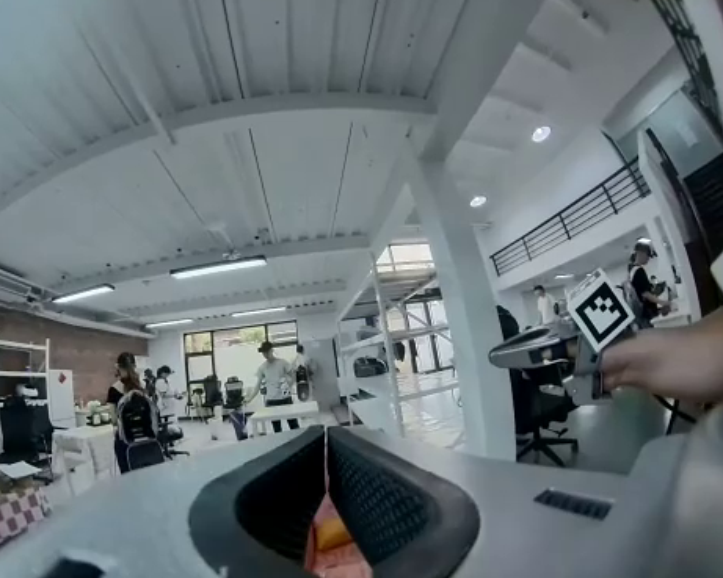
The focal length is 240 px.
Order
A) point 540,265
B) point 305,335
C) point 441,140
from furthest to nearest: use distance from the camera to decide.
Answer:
1. point 540,265
2. point 305,335
3. point 441,140

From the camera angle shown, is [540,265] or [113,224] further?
[540,265]

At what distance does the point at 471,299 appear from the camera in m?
1.456

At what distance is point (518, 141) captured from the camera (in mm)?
4932

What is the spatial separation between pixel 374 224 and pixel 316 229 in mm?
716

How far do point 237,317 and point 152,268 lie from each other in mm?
2263

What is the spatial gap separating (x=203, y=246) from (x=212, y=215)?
0.710 metres

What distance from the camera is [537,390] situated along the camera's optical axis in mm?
1355

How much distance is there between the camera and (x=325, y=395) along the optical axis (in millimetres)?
5062

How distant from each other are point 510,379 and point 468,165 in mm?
5835

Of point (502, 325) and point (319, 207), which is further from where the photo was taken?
point (319, 207)

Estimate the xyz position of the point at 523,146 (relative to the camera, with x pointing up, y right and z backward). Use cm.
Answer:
(358.0, 411.1, -508.7)

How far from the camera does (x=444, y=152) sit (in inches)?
67.66

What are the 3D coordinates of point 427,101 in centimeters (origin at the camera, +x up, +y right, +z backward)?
(131.3, 49.5, -144.7)

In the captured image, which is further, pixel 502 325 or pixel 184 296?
pixel 184 296

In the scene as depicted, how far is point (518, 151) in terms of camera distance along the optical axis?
5258 mm

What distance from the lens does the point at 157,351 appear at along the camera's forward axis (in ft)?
12.365

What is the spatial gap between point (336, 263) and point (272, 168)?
7.559 ft

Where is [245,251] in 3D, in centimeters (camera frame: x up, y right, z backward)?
(51.5, -149.5, -285.4)

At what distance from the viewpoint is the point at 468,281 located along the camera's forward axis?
4.885 ft

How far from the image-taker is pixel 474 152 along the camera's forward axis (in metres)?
5.147

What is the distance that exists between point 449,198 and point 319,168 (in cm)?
110.1

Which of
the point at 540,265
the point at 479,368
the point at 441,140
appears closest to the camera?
the point at 479,368
